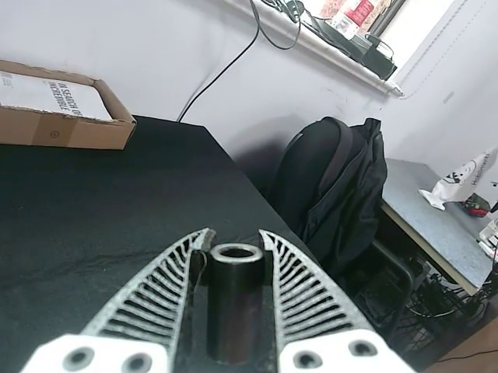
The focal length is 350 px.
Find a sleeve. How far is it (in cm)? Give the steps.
Position in the image: (234, 307)
Edges: (208, 303), (261, 305)
Size in the image = sqrt((261 - 208)^2 + (305 - 303)^2) = 53 px
Physical size: about 1.8 cm
Distance from the camera = focal length * physical size / size in the image = 350 * 1.8 / 53 = 11.9 cm
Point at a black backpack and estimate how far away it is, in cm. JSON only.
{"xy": [334, 187], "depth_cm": 94.2}
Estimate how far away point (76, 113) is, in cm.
45.3
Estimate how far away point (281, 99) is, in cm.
87.0
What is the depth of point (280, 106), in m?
0.891
